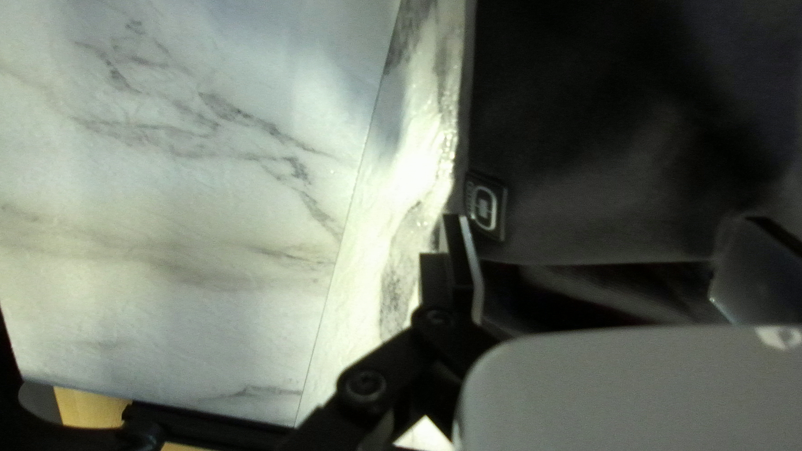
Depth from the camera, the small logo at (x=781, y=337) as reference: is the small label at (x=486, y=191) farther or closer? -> farther
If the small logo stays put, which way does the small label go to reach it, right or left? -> right
